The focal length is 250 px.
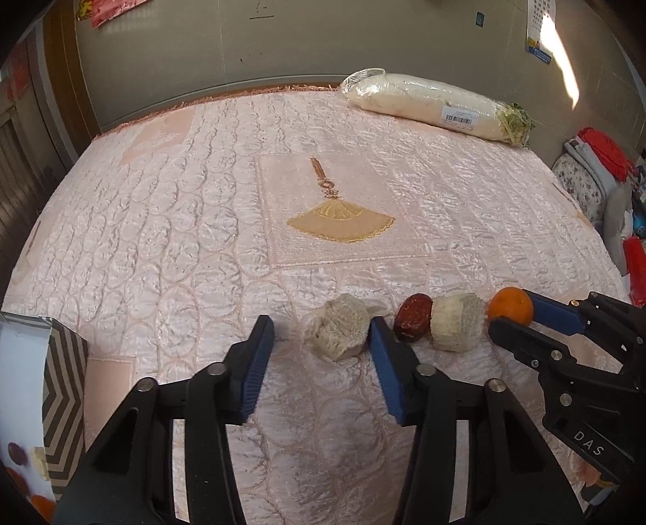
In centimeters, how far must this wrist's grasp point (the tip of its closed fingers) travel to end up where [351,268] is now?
4.2

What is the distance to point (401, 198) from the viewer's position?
0.19 meters

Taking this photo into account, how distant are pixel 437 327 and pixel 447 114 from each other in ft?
0.97

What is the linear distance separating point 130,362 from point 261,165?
0.616 feet

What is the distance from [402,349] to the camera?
0.294ft

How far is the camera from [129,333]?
115 millimetres

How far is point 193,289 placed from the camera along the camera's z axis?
136 mm

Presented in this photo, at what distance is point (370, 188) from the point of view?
0.20 metres

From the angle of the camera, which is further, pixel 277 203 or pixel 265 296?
pixel 277 203

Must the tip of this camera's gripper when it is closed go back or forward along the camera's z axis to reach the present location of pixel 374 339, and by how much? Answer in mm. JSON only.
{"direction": "back", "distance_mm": 22}

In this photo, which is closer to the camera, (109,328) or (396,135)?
(109,328)

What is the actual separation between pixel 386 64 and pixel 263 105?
0.38 meters

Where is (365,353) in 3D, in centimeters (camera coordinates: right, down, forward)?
(2.3, 4.6, 12.0)

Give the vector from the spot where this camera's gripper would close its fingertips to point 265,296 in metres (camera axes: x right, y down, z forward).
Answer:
(-0.030, -0.017, 0.006)

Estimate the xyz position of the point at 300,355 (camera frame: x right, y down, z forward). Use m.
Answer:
(-0.009, 0.045, 0.119)

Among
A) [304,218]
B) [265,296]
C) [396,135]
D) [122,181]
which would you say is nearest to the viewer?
[265,296]

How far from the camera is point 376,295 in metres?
0.14

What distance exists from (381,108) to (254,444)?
36.1cm

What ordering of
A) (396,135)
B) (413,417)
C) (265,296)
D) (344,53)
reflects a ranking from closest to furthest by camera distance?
(413,417) < (265,296) < (396,135) < (344,53)

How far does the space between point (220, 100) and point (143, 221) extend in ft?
0.94

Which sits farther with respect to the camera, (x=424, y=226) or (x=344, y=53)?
(x=344, y=53)

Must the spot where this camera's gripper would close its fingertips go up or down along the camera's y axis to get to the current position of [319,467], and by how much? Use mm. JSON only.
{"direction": "down", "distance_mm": 58}

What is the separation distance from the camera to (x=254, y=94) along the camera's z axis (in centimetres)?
33.5

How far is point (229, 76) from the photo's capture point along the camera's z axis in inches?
16.34

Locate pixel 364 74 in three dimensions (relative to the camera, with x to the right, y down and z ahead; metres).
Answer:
(0.060, -0.250, 0.254)

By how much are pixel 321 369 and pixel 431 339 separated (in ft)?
0.20

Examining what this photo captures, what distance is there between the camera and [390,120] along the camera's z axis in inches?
10.94
